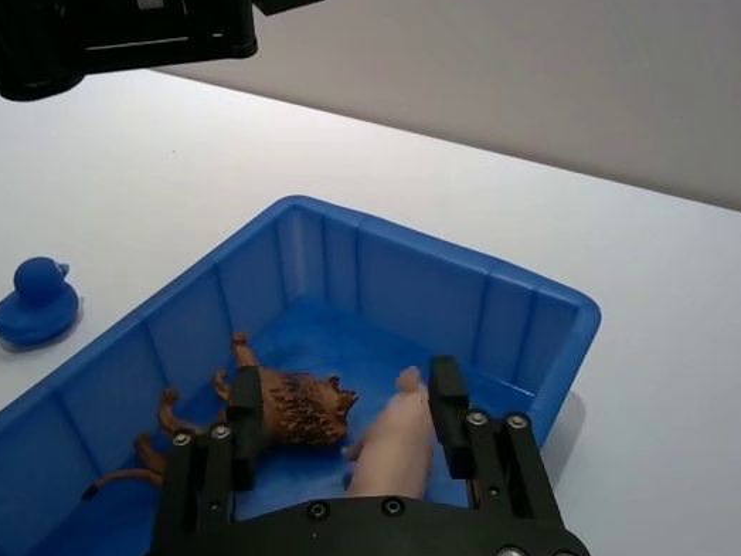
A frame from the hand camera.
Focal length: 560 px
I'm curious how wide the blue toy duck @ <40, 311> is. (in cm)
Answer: The physical width of the blue toy duck @ <40, 311> comes out to 4.0 centimetres.
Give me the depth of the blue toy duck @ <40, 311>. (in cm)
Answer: From where the picture was taken, the blue toy duck @ <40, 311> is about 33.8 centimetres away.
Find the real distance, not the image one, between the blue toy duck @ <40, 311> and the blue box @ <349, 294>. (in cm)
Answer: The Euclidean distance from the blue toy duck @ <40, 311> to the blue box @ <349, 294> measures 18.8 centimetres.
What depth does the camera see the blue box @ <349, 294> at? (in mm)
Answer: The camera sees the blue box @ <349, 294> at a depth of 337 millimetres.
